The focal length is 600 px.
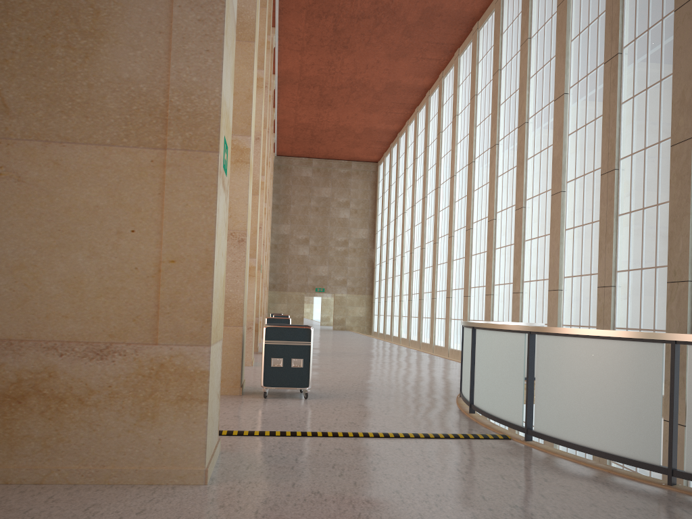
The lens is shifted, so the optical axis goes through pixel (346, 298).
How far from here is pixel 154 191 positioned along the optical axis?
6.33m

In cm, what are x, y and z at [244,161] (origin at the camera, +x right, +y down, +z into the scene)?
(-219, -298, 1295)

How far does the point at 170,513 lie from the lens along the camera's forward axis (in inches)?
212

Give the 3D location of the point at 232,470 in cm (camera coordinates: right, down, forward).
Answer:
(-131, 198, 690)

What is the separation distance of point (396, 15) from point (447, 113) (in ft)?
25.1

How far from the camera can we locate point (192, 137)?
6.36 metres

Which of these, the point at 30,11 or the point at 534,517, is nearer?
the point at 534,517

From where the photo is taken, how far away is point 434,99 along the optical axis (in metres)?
40.0

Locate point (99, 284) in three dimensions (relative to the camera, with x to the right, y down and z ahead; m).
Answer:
(-2.57, -0.14, 6.24)

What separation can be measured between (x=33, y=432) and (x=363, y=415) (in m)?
5.95

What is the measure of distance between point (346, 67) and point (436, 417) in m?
31.7

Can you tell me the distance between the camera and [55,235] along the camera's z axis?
20.3ft

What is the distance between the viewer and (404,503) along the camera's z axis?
19.5 ft

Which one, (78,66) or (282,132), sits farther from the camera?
(282,132)

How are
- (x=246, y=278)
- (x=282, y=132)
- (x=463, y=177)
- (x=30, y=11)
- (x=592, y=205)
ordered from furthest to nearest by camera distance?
(x=282, y=132) > (x=463, y=177) > (x=592, y=205) > (x=246, y=278) > (x=30, y=11)

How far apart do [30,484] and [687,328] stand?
46.8ft

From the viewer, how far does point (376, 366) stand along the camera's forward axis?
69.0 ft

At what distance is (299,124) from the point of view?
163 ft

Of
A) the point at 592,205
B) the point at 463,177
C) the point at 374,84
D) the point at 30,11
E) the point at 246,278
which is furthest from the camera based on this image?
the point at 374,84

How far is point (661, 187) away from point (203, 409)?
47.2ft

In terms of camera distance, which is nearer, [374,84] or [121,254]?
[121,254]

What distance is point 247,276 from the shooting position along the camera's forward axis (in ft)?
45.9

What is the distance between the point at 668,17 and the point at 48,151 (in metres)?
16.3
